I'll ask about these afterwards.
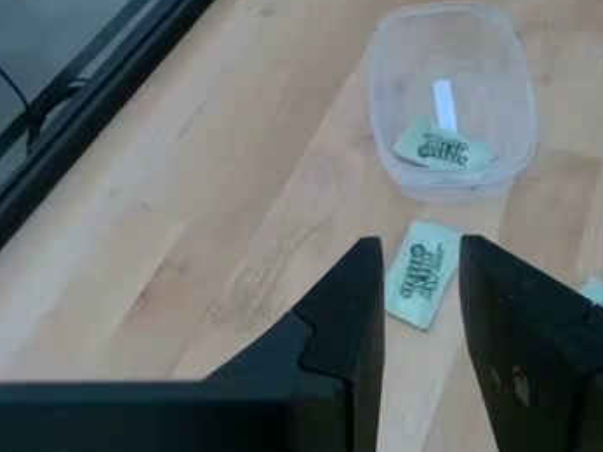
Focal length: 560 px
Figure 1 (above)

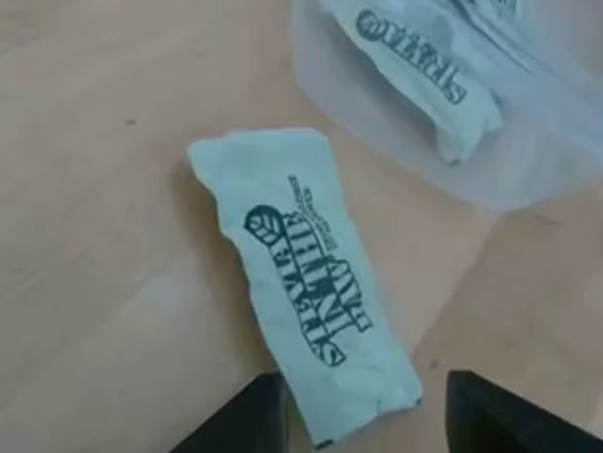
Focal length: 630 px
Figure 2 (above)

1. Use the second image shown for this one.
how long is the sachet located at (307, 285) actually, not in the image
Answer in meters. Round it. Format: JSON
{"answer_m": 0.06}
